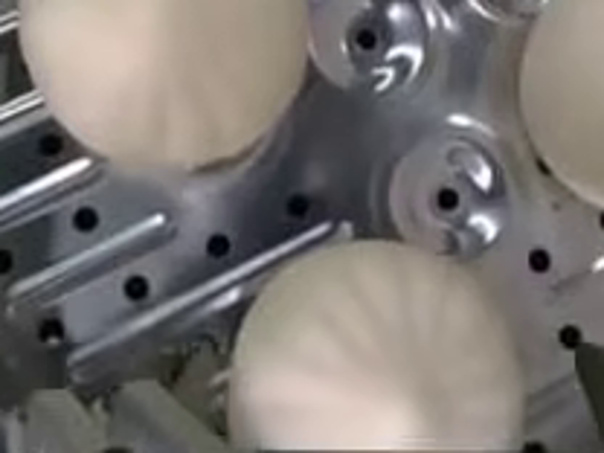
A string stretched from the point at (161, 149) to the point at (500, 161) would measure 9.8 cm.
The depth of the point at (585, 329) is 27.2 cm.
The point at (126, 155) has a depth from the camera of 25.0 cm.
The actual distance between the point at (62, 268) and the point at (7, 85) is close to 5.4 cm.
